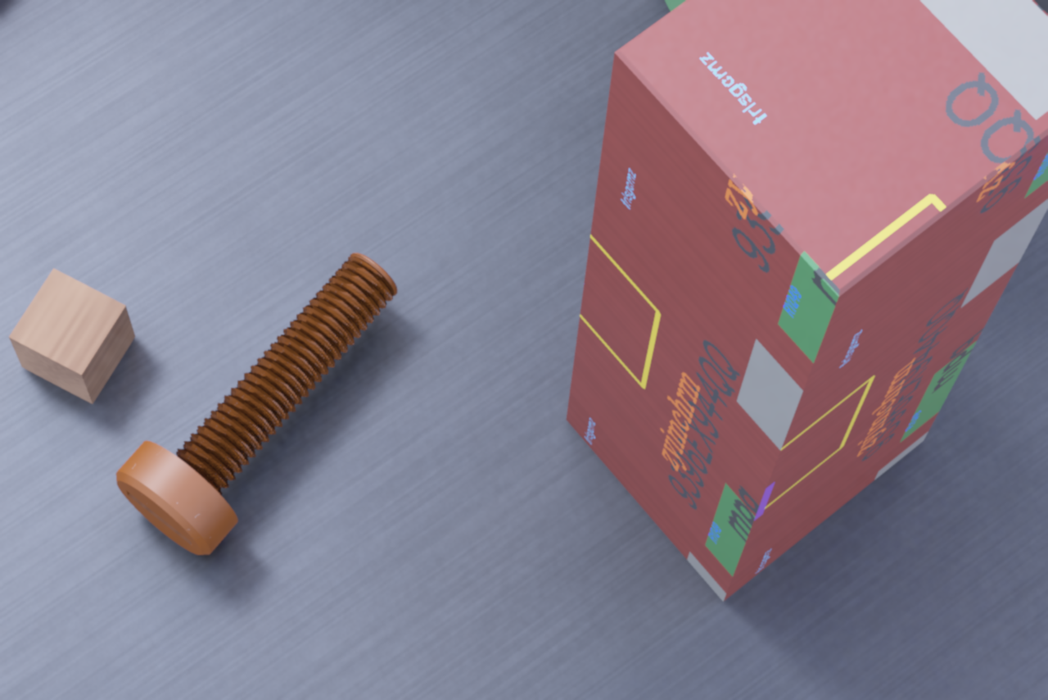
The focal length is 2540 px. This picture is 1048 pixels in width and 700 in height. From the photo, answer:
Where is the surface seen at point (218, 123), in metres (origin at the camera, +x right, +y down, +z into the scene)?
(-0.081, -0.060, 0.676)

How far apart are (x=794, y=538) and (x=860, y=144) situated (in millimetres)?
194

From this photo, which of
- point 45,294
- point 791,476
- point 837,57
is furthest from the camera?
point 45,294

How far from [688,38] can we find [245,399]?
20.3cm

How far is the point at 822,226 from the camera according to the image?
45.0cm

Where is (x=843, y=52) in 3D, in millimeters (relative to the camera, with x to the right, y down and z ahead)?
(58, -54, 463)

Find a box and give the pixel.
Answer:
(798, 252)

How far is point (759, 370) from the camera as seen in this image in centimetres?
50.4

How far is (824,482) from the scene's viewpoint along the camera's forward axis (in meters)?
0.59

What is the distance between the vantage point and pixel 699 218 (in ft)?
1.57

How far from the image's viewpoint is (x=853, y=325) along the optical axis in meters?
0.47

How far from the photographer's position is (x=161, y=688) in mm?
621

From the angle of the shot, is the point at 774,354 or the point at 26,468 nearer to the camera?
the point at 774,354

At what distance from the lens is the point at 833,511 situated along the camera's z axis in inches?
25.19

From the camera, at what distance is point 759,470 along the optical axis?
543mm

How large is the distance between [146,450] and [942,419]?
203 mm

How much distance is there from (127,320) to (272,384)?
4.3cm

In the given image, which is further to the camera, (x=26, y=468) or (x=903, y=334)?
(x=26, y=468)
